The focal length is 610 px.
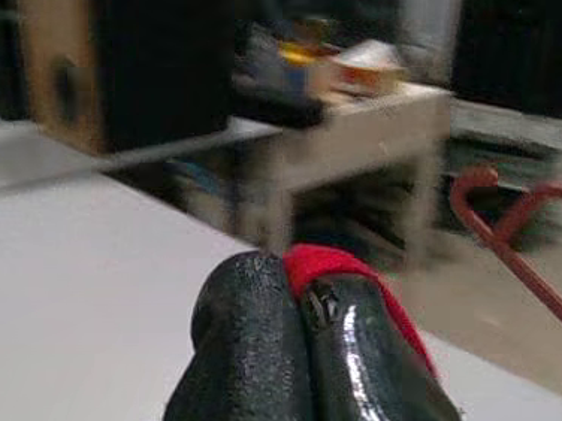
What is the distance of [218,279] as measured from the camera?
0.09 metres

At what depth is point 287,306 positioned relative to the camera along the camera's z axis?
0.08 m

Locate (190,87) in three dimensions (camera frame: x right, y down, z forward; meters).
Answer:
(-0.139, -0.186, 0.918)

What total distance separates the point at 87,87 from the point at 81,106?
1.43 inches

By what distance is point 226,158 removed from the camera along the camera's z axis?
106.1cm

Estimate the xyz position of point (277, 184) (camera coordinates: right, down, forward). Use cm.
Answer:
(-0.9, -4.5, 108.9)

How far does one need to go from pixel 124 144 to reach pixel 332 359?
2.771ft

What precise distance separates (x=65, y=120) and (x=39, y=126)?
0.10 metres

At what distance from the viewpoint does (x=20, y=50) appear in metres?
1.00

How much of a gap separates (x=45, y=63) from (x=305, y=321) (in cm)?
93.3

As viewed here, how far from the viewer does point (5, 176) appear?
0.78 m

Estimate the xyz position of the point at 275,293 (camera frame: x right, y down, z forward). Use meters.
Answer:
(-0.001, 0.011, 0.078)

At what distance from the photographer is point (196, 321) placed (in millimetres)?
82

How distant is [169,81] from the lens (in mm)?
892

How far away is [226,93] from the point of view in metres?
0.97

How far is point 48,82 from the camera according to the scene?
90.9 cm
